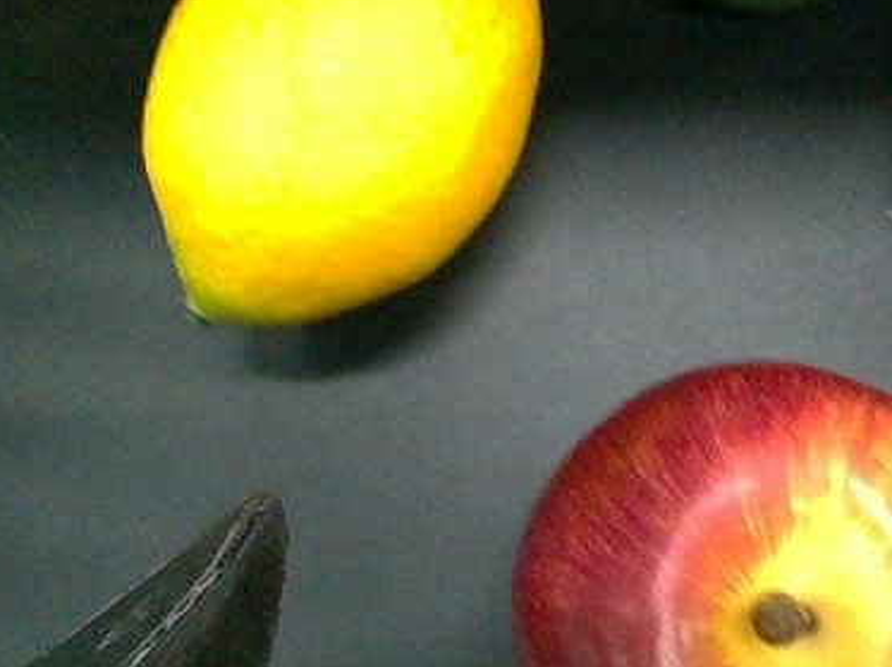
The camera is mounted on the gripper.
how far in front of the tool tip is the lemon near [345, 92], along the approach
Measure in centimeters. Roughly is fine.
Roughly 7 centimeters.

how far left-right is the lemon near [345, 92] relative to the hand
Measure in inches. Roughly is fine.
Left: 2 inches.

